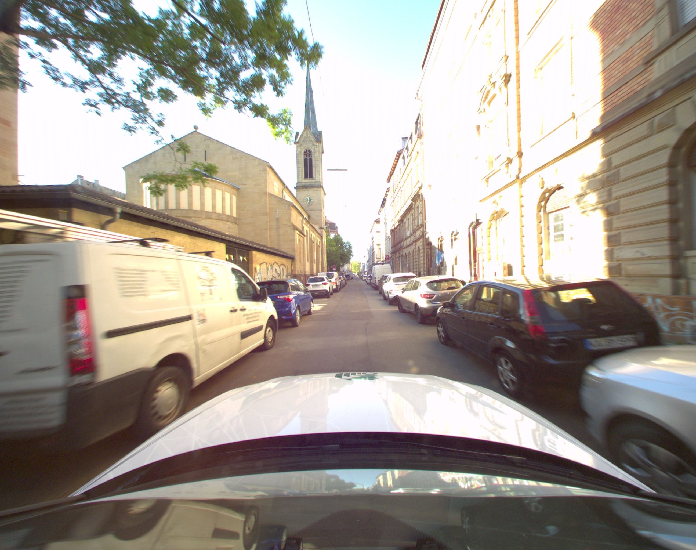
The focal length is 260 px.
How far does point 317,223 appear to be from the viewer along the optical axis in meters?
49.9

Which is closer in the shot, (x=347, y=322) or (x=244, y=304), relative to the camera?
(x=244, y=304)

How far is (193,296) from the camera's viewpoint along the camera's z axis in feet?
10.8

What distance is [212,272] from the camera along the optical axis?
3798 mm

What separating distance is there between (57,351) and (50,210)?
6.57 m

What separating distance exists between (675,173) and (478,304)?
4.55 m

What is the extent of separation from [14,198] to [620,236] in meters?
13.9

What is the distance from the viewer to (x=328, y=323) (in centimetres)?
816

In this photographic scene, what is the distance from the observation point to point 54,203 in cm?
609

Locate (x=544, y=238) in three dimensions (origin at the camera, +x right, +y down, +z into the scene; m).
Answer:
(6.07, -1.11, 8.24)

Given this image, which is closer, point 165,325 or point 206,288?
point 165,325

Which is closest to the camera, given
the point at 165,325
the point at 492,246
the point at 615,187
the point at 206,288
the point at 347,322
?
the point at 165,325

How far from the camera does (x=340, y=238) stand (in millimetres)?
67354

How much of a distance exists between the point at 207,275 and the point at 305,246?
2871 centimetres

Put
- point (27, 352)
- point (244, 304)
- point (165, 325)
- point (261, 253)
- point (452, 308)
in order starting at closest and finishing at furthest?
point (27, 352)
point (165, 325)
point (244, 304)
point (452, 308)
point (261, 253)

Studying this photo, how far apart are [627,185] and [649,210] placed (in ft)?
2.37

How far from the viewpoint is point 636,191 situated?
210 inches

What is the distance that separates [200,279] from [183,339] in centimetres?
86

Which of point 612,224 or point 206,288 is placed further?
point 612,224

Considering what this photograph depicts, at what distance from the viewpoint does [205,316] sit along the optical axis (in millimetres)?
3369

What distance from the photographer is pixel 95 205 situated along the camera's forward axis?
6.54 m

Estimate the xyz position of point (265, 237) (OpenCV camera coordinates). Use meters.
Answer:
(-8.86, -3.56, 26.41)

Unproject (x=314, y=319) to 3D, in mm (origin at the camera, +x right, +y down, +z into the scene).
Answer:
(-1308, 1575, 8918)
